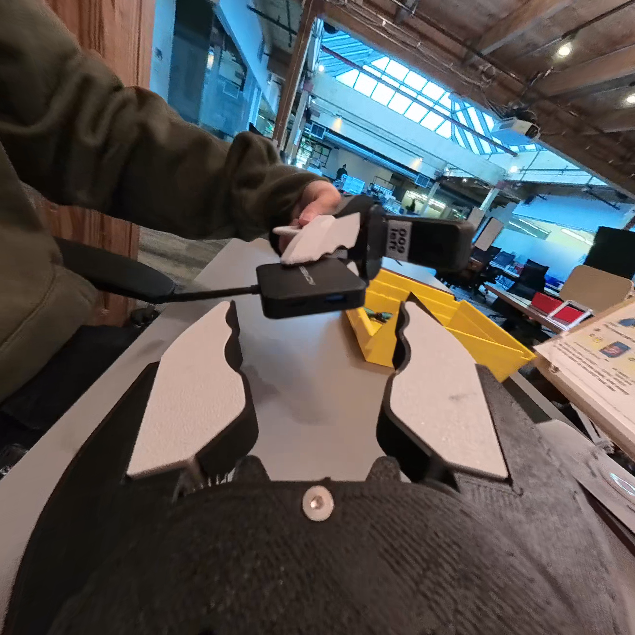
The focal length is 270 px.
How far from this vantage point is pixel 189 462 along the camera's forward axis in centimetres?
6.0

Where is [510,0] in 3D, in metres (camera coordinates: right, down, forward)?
(2.320, -3.805, 3.197)

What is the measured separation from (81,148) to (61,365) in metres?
0.217

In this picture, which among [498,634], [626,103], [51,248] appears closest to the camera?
[498,634]

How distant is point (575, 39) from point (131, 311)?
18.641 ft

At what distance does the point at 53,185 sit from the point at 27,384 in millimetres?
212

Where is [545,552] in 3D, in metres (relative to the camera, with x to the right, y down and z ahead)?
(0.041, 0.042, 0.047)

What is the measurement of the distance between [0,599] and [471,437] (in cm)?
22.1

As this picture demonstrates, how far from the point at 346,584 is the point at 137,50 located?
3.241 ft

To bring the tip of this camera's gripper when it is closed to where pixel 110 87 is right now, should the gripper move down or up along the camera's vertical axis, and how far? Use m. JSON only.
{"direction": "up", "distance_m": 0.229}

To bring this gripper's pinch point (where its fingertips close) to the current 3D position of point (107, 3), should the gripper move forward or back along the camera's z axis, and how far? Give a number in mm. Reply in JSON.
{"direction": "forward", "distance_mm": 382}

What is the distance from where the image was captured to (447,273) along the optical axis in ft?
11.761

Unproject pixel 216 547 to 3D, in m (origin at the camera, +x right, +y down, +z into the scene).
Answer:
(-0.017, 0.038, 0.045)

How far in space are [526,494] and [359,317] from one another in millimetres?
395

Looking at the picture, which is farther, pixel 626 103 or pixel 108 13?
pixel 626 103

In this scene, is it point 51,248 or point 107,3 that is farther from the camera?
point 107,3

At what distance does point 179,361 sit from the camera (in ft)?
0.288

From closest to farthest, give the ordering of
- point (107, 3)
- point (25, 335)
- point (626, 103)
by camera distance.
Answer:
point (25, 335), point (107, 3), point (626, 103)

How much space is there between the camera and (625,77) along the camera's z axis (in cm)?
349.1

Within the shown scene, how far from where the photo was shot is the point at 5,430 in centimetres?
19.6

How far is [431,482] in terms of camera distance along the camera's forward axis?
0.064 m

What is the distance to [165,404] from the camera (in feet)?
0.241

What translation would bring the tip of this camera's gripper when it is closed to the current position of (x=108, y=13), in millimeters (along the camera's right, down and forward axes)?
(-417, -599, 387)

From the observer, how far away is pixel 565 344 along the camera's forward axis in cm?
43.4

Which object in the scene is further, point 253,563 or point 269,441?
point 269,441

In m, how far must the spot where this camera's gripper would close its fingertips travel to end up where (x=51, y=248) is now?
0.302

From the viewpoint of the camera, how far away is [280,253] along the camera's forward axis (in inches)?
11.57
